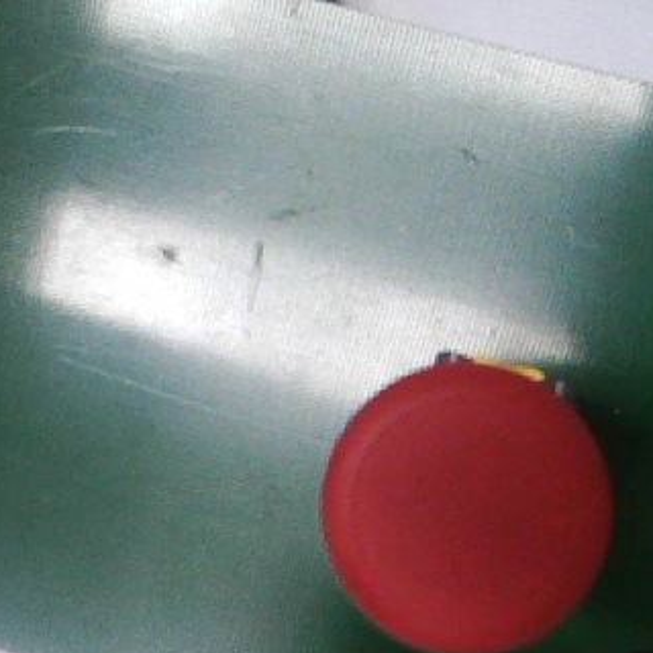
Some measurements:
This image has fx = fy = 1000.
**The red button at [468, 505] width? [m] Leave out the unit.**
0.040

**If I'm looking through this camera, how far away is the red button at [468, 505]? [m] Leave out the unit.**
0.135

